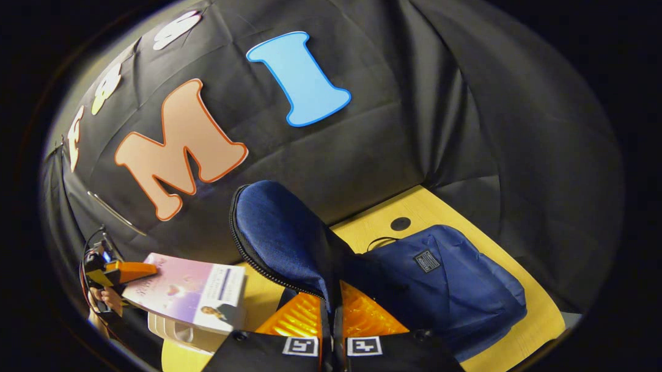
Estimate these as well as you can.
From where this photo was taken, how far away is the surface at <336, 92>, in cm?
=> ~38.7 cm
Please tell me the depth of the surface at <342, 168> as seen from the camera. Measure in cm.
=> ~46.7 cm
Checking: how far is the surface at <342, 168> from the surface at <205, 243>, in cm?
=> ~48.7 cm
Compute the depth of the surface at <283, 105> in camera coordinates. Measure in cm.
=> ~38.0 cm
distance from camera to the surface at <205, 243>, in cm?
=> ~49.2 cm
